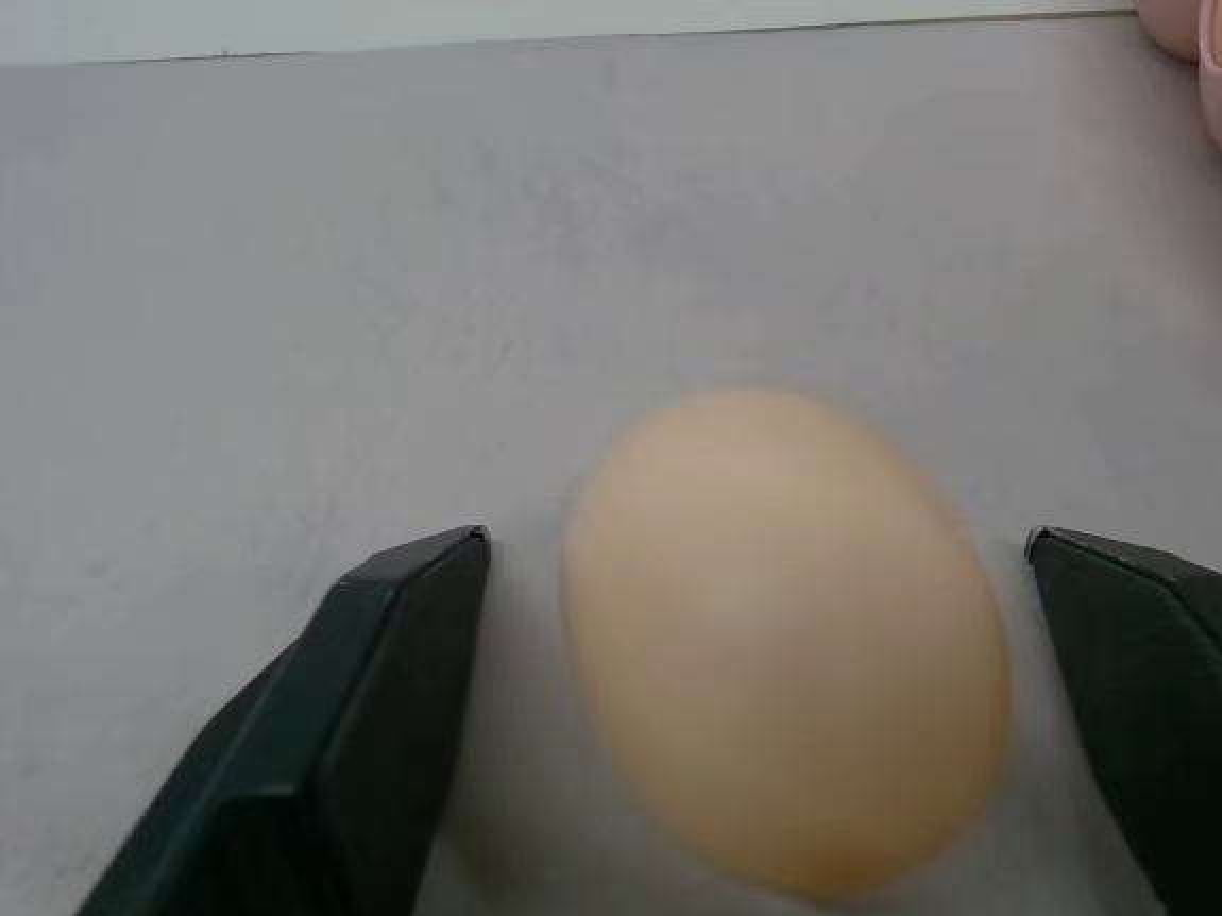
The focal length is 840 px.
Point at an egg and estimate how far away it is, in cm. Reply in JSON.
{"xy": [787, 638], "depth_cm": 7.5}
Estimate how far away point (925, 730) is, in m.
0.077
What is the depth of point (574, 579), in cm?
9.2
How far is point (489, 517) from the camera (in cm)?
10.8
